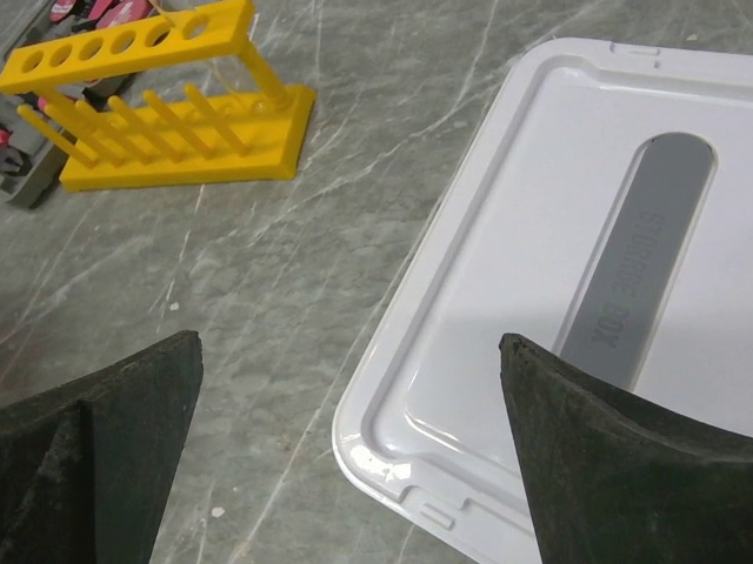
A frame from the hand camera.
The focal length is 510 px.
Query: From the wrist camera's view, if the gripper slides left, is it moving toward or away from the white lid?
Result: away from
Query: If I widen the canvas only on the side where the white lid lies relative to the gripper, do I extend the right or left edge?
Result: right
